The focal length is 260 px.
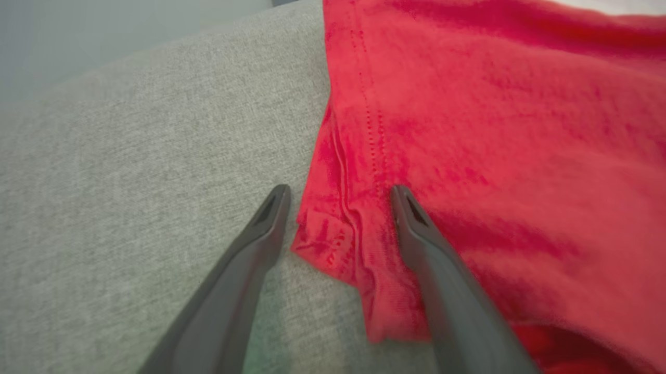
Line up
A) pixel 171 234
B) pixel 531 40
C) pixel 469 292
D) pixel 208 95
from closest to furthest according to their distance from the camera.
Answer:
pixel 469 292 < pixel 171 234 < pixel 208 95 < pixel 531 40

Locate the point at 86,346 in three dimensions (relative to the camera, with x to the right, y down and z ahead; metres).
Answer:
(-0.074, 0.050, 0.071)

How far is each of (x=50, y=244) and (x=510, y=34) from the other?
0.217 meters

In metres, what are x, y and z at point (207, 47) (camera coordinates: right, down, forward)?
(-0.059, -0.062, 0.118)

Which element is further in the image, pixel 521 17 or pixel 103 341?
pixel 521 17

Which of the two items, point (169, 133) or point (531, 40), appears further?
point (531, 40)

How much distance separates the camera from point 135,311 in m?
0.074

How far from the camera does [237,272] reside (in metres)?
0.065

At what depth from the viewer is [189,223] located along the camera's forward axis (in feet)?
0.274

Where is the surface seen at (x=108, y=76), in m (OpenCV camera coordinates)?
(-0.105, -0.048, 0.114)

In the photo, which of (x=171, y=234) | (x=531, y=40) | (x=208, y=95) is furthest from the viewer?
(x=531, y=40)

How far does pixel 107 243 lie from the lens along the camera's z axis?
82mm

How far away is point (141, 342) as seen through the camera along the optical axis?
0.232 feet

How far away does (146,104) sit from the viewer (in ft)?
0.345

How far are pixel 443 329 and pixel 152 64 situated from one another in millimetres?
154

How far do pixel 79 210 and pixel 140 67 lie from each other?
0.070 metres

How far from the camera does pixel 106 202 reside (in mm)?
88

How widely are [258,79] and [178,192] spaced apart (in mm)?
56

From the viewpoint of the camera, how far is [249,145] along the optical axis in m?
0.095

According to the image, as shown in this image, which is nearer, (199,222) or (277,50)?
(199,222)

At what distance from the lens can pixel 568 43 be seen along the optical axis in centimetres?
12.3

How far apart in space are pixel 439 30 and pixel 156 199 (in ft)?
0.489
